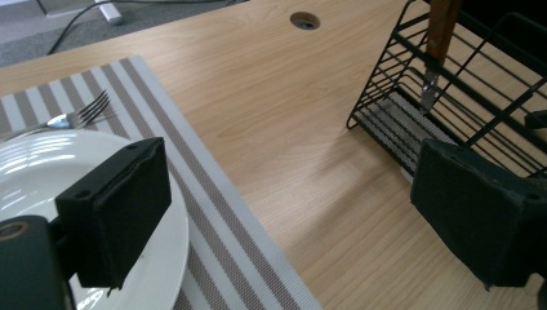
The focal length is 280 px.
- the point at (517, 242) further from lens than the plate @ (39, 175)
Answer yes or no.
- no
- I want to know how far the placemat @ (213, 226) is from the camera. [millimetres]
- Looks like 250mm.
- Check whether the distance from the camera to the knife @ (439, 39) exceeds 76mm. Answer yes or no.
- yes
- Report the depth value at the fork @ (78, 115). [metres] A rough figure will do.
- Roughly 0.29m.
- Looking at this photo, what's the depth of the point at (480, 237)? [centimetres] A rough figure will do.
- I'd estimate 7cm.
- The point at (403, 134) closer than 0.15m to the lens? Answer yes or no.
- no
